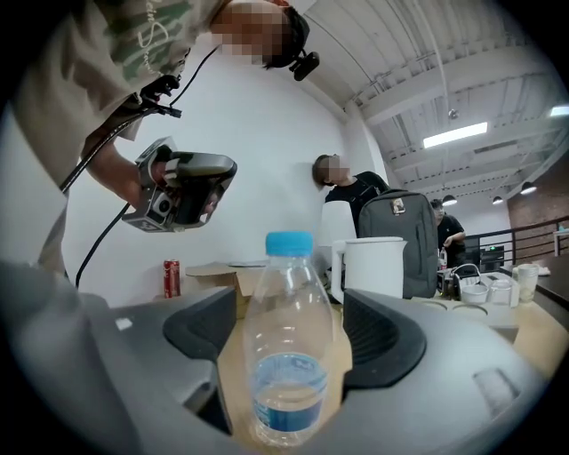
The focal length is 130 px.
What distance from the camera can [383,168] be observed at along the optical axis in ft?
5.027

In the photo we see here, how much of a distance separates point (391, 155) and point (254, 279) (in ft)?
13.013

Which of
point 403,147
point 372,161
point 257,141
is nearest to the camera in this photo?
point 257,141

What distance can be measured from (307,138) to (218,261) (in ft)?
3.609

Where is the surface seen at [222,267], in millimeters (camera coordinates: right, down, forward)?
(-227, 148, 433)

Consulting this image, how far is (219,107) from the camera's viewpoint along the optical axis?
0.581 meters

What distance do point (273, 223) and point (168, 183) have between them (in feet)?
1.836

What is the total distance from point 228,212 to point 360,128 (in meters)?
1.848

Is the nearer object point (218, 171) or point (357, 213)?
point (218, 171)

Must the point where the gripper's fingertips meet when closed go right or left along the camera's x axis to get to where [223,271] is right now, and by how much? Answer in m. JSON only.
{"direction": "left", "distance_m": 0.177}

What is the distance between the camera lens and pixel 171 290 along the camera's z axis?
1.098 ft

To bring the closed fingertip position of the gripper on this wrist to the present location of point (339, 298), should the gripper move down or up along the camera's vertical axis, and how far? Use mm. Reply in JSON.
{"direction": "down", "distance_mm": 160}

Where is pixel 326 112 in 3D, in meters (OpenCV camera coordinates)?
(0.491, -1.405, 1.351)

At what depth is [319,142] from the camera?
1.099 m

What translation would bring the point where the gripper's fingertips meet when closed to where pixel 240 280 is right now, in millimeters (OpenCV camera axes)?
(-115, 92, 217)

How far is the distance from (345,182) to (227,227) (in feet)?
2.572

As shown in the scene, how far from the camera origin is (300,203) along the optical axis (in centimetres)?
84.2

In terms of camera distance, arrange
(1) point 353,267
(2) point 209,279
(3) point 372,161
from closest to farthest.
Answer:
(1) point 353,267 → (2) point 209,279 → (3) point 372,161

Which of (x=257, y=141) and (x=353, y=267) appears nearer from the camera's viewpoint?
(x=353, y=267)

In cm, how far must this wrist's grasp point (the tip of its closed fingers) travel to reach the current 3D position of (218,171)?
16.3

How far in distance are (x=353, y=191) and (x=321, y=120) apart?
38.92 inches

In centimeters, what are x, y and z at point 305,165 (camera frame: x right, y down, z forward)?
(13.2, -43.2, 92.9)

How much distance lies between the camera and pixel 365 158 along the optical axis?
128.3 centimetres

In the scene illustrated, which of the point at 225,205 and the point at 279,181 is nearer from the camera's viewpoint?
the point at 225,205

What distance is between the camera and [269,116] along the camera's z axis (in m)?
0.795

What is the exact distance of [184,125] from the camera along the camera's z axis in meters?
0.470

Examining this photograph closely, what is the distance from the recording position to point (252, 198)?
654mm
